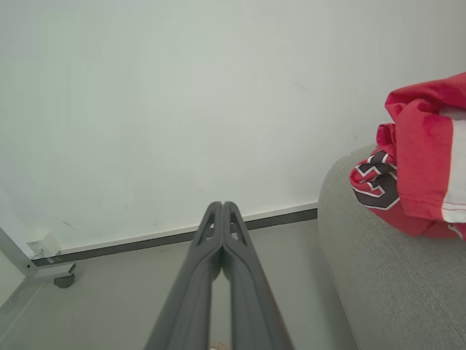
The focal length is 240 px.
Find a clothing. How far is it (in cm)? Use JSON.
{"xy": [447, 171], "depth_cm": 18.1}
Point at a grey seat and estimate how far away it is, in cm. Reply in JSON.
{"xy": [436, 293], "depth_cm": 20.4}
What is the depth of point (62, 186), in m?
0.799
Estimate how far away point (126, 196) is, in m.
0.801
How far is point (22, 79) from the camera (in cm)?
62.5
